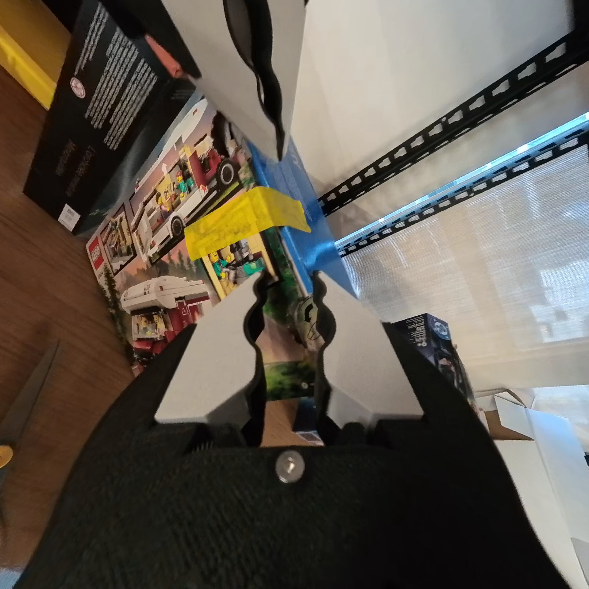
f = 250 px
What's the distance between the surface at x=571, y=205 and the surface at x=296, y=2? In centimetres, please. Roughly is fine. 61 cm
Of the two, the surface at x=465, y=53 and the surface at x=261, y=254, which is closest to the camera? the surface at x=261, y=254
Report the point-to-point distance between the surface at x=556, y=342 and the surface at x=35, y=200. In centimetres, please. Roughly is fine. 105 cm
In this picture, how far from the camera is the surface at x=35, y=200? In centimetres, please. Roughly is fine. 27 cm
